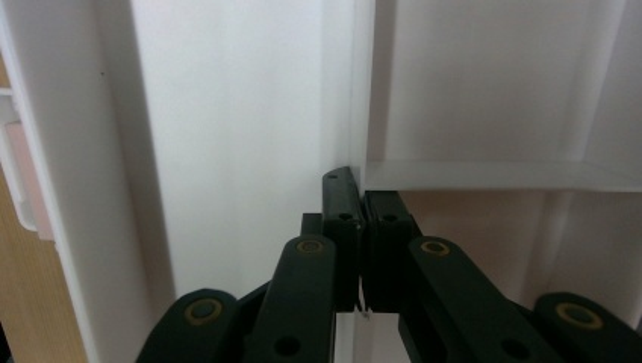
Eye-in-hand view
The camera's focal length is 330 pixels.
depth separation point (414, 46) to point (17, 276) - 9.1 cm
foreground pick, point (67, 327) vs point (273, 206) - Point (273, 206)
camera-to-point (247, 138) distance - 16.7 cm
measured depth of point (409, 64) - 15.1 cm
